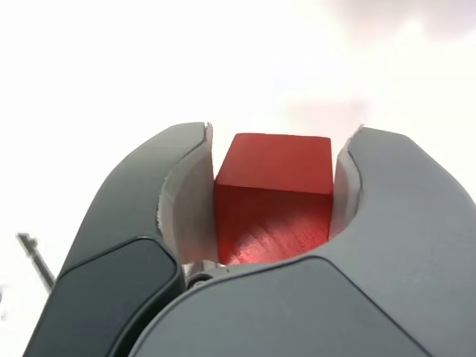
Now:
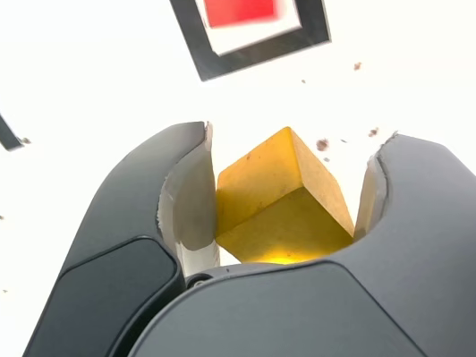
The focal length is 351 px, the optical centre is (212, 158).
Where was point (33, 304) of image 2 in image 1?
out of view
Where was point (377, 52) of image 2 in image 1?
out of view
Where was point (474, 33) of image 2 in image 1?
out of view
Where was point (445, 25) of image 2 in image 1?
out of view
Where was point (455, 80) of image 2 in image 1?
out of view
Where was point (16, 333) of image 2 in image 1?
out of view
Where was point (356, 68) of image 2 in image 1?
out of view
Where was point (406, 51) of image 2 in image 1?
out of view
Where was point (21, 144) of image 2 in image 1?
hidden
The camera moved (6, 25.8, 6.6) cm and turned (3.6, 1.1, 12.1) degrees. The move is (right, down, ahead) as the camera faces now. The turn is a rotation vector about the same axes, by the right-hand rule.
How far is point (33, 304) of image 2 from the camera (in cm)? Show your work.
Same point in image 1: out of view, so can't triangulate
Depth ≈ 42.0 cm
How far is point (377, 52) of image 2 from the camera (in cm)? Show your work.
Same point in image 1: out of view, so can't triangulate
Depth ≈ 24.1 cm
